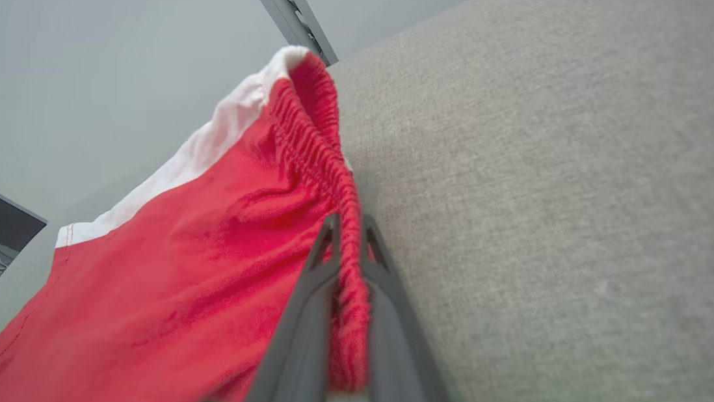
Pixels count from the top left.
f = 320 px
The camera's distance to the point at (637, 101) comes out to 11.8 centimeters.
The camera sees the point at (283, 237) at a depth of 13.5 centimeters.
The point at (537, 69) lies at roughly 15.5 centimeters from the camera.
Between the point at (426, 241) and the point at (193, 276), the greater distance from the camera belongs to the point at (193, 276).
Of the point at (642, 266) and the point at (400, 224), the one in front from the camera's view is the point at (642, 266).
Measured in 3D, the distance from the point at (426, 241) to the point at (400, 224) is 1.5 centimeters.
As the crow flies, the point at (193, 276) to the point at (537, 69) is 18.9 centimeters.
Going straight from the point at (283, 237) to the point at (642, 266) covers 12.0 centimeters.
